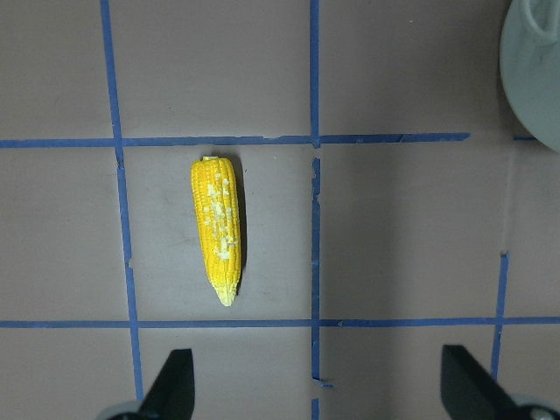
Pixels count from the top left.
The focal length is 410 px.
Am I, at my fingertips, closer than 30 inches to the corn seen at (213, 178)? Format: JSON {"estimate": true}
